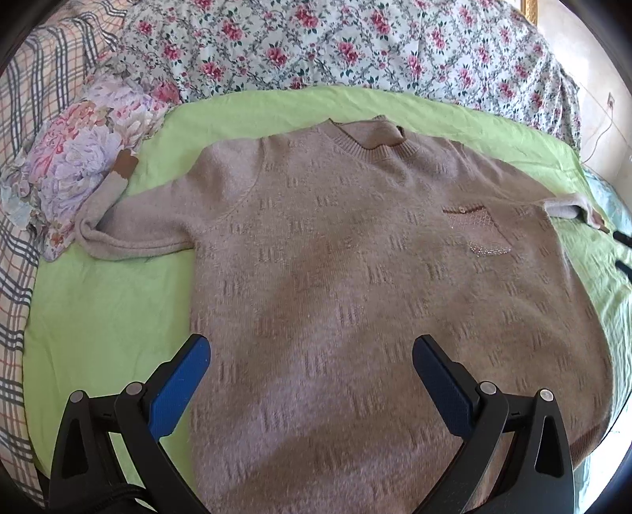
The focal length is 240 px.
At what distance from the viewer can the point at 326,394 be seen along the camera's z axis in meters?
0.158

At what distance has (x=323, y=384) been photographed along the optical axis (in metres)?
0.162

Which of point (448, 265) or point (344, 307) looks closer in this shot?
point (344, 307)

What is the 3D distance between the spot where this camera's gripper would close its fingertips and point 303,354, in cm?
5.2

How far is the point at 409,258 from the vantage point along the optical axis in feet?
0.762

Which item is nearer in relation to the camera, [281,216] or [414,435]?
[414,435]

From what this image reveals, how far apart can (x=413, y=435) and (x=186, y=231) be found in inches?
11.31

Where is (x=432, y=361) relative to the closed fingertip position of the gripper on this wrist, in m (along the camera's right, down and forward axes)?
(0.049, 0.004, -0.046)

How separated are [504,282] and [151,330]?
37.0cm

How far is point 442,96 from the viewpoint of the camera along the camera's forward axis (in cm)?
40.7

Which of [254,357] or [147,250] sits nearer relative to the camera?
[254,357]

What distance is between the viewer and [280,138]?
33.8cm

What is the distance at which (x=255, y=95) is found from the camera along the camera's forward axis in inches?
16.08

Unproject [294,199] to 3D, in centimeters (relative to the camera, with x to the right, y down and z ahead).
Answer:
(-2.1, -7.8, 28.1)

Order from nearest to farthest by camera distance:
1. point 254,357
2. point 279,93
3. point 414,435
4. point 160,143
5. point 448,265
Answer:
point 414,435, point 254,357, point 448,265, point 160,143, point 279,93

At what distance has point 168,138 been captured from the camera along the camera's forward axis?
0.372 meters

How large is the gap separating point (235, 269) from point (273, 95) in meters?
0.395

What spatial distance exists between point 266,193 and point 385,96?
1.164ft

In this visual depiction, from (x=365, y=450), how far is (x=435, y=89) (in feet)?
2.097

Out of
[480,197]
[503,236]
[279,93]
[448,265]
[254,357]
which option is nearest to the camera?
[254,357]

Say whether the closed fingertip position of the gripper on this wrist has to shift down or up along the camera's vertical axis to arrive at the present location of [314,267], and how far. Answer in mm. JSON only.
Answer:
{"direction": "up", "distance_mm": 33}

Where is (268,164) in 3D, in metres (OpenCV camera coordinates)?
(-0.061, -0.140, 0.315)

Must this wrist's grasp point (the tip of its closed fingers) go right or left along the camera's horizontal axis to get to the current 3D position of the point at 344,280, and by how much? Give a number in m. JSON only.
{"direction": "right", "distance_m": 0.029}

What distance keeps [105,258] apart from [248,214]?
19.6 cm

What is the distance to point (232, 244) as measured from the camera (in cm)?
23.8

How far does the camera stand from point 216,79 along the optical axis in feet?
1.289

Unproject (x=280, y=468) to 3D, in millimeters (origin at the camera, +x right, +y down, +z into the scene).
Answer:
(-22, 138, 123)
